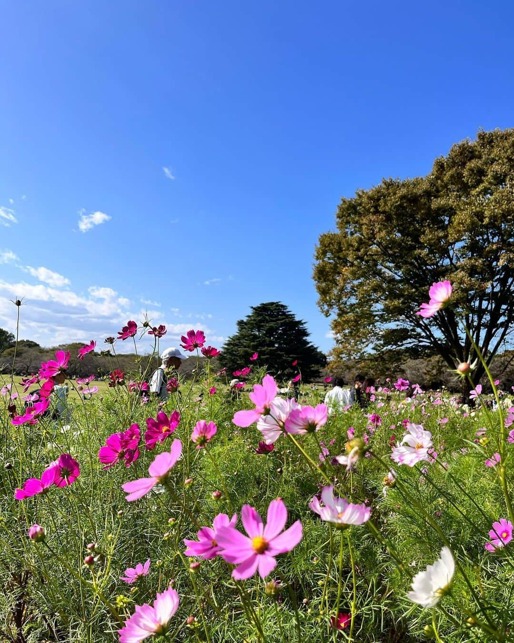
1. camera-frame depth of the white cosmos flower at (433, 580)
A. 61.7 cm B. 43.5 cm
B
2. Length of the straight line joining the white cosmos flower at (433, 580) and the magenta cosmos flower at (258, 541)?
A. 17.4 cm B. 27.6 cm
A
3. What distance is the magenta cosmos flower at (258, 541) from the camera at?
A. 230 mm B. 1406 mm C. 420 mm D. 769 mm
C
